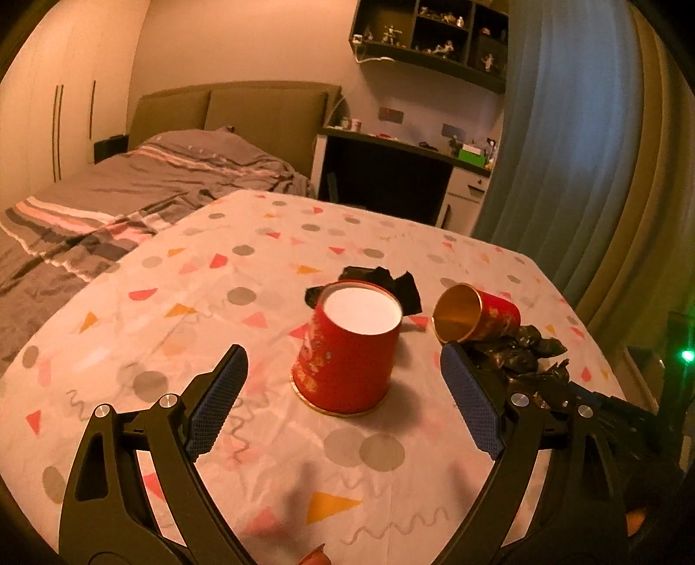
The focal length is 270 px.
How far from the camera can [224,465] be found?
0.408 feet

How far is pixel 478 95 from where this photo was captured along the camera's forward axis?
136.8 centimetres

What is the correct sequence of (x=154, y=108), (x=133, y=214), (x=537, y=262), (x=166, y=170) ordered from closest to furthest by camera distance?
(x=133, y=214)
(x=537, y=262)
(x=166, y=170)
(x=154, y=108)

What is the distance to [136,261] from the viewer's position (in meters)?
0.28

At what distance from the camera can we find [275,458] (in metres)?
0.14

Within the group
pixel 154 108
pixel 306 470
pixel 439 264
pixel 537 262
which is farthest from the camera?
pixel 154 108

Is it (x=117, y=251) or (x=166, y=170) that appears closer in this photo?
(x=117, y=251)

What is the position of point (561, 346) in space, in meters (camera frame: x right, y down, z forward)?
(0.232, 0.074, 0.206)

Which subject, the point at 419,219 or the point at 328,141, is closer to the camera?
the point at 328,141

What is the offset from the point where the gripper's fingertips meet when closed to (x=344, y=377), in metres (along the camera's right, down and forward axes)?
(0.000, 0.027, 0.027)

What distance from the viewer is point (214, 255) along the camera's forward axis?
32.7 cm

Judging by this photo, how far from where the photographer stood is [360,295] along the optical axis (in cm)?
16.9

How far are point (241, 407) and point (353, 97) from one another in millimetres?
1899

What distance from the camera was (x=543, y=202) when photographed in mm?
704

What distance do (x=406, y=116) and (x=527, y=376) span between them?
6.029ft

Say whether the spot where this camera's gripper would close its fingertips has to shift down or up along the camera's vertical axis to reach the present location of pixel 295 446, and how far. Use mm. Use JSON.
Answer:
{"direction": "down", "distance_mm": 79}

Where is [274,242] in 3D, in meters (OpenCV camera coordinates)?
(-0.106, -0.053, 0.388)

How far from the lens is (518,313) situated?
9.69 inches

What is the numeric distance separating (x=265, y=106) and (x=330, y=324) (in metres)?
1.75

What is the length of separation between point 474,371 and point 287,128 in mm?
1681

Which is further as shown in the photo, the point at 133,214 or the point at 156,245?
the point at 133,214

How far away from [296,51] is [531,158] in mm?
1646

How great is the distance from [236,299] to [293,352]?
0.302 feet

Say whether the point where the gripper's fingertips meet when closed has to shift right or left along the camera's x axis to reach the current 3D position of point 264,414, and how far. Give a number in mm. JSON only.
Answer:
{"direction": "left", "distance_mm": 57}

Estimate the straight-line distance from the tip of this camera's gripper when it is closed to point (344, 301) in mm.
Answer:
38

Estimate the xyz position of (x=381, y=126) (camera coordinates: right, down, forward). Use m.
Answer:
(0.250, -1.039, 1.613)

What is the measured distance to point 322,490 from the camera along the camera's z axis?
12.6cm
